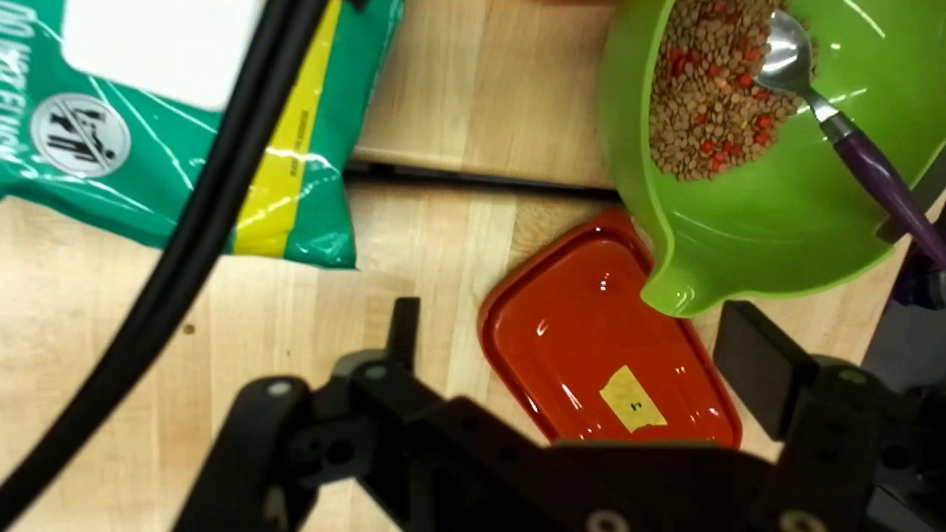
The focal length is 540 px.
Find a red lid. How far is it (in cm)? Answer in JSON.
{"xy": [584, 326], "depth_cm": 33.2}
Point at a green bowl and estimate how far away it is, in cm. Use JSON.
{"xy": [775, 230], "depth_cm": 30.3}
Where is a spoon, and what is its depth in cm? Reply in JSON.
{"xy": [861, 156], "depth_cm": 26.6}
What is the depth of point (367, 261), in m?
0.29
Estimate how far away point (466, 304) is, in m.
0.32
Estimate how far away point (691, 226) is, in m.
0.31
